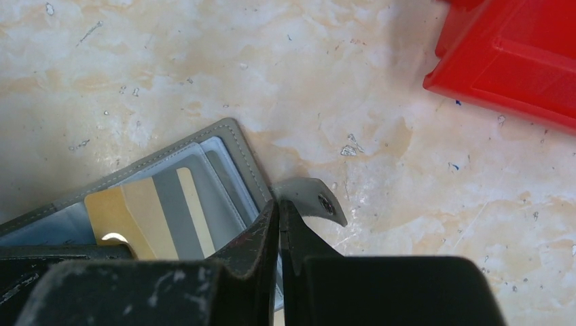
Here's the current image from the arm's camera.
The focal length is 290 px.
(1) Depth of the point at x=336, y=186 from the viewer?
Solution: around 15.7cm
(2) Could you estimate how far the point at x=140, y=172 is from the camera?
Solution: around 15.0cm
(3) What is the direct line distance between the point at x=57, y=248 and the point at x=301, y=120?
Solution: around 12.8cm
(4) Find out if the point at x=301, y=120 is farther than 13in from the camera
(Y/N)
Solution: N
